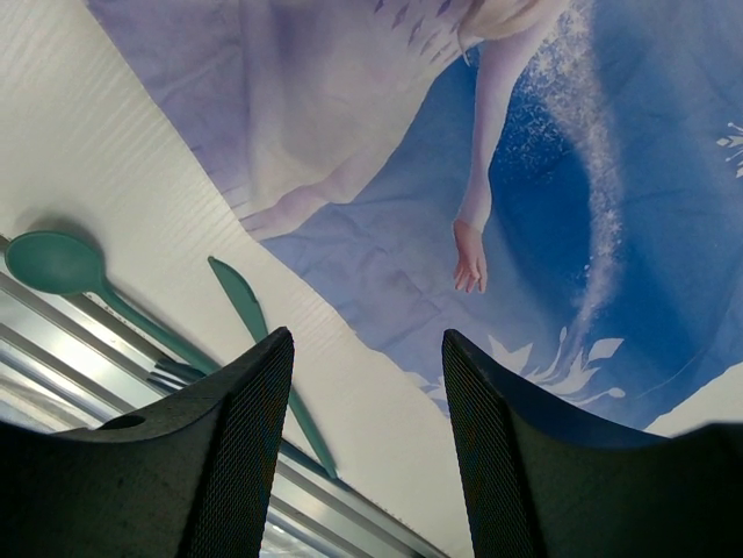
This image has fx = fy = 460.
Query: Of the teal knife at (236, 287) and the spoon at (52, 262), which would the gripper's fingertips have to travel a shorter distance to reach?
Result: teal knife
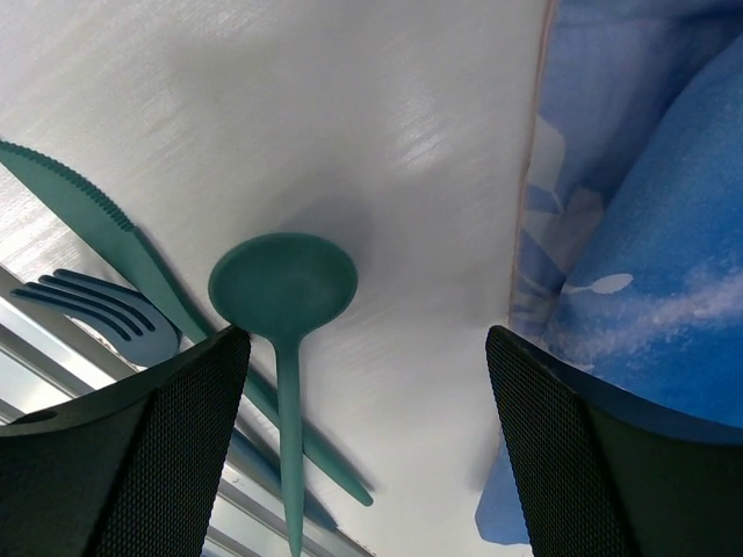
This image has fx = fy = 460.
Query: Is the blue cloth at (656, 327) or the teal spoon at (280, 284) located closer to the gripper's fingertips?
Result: teal spoon
